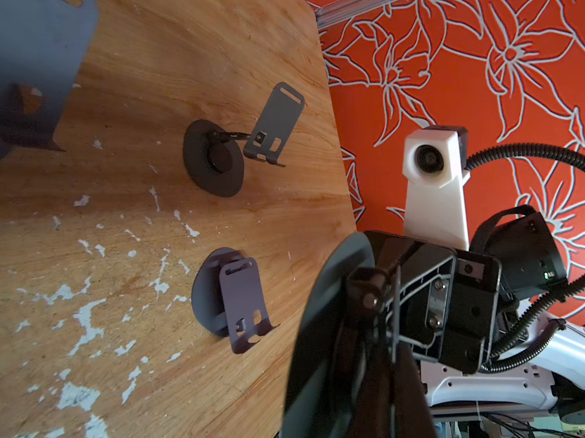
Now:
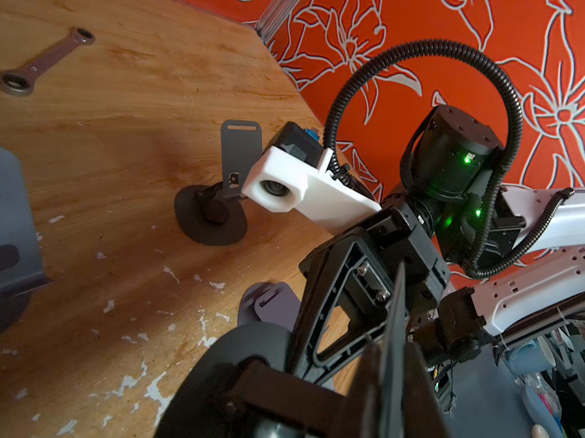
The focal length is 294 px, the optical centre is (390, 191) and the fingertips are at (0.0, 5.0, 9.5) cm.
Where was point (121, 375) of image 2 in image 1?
[61, 281]
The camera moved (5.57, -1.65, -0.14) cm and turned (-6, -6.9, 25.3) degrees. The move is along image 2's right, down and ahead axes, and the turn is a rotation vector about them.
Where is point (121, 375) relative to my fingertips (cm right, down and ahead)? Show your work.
Same point in image 1: (61, 281)
Lens distortion: small
Corrected for the turn = (61, 281) rotated by (6, 6.9, -25.3) degrees = (194, 347)
Shift in x = 194 - 121 = 73 px
Pixels from centre = 194 - 390 = -196 px
Depth = (focal length · move right - pixels from centre · move ahead) / shift = (294 · 5.57 - (-196) · (-0.14)) / 73 = (1637.58 - 27.44) / 73 = 1610.14 / 73 = 22.1 cm
Right of the camera ≈ -20.3 cm
Down from the camera ≈ 13.0 cm
From the fingertips = (right, down, depth) - fingertips = (-20.3, 13.0, 22.1) - (0.0, 5.0, 9.5) = (-20.3, 8.0, 12.6) cm
Between the fingers? no
